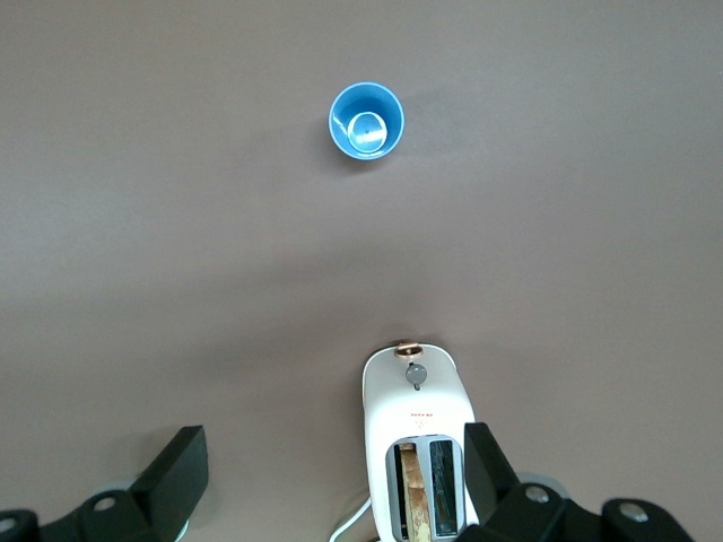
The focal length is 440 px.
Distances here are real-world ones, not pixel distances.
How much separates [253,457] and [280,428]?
0.069 metres

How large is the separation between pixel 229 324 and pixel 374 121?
0.352 m

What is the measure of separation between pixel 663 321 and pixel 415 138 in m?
0.441

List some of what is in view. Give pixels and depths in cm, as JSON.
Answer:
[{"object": "white toaster", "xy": [411, 435], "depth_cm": 47.8}]

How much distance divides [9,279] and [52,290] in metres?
0.064

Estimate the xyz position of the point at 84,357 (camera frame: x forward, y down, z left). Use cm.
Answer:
(65.7, 12.8, 42.5)

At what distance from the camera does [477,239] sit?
1.989ft

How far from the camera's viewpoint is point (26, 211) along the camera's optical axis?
61.4cm

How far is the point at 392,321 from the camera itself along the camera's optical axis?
0.633 m

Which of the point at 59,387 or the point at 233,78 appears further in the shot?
the point at 59,387

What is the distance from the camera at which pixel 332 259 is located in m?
0.617

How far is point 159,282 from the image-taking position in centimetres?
63.0

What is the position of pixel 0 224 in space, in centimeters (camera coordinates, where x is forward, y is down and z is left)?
(61.8, -6.9, 51.9)

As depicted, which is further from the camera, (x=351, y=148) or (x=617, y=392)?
(x=617, y=392)

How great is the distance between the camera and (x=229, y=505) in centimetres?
70.2

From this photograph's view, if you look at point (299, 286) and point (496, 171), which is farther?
point (299, 286)

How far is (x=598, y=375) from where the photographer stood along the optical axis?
641mm

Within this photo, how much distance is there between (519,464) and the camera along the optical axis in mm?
674
